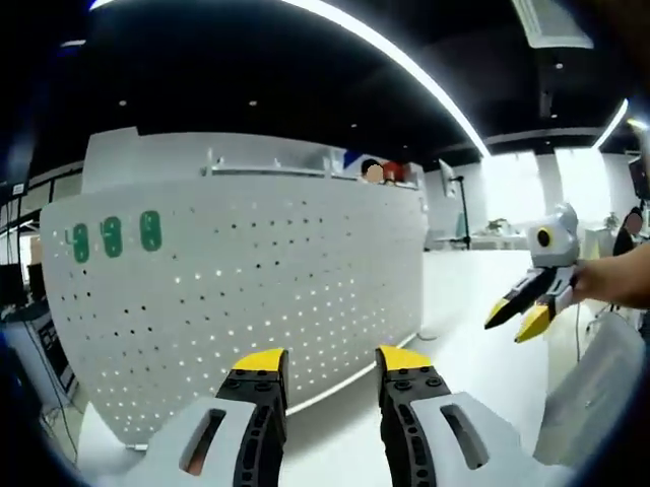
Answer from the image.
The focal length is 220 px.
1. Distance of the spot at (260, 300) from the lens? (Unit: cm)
26.2 centimeters
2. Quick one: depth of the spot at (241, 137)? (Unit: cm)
254.7 centimeters
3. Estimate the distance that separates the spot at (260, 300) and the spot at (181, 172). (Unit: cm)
270.8 centimeters
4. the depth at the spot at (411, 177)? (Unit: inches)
185.6 inches
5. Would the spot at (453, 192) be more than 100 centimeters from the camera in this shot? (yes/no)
Yes
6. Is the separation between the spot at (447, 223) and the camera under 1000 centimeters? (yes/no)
Yes
